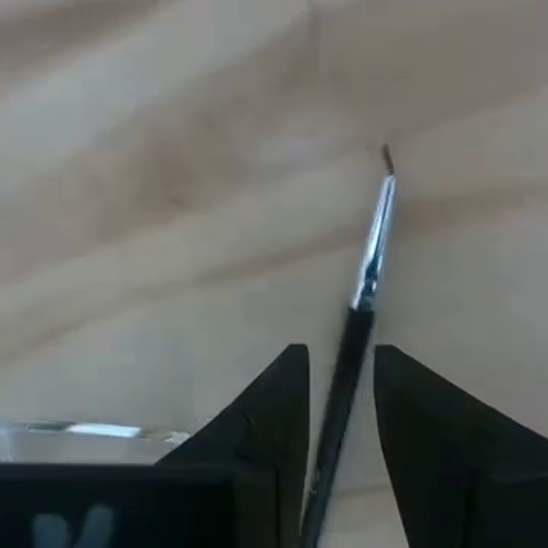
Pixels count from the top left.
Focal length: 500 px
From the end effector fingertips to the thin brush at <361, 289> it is 1.8 centimetres.
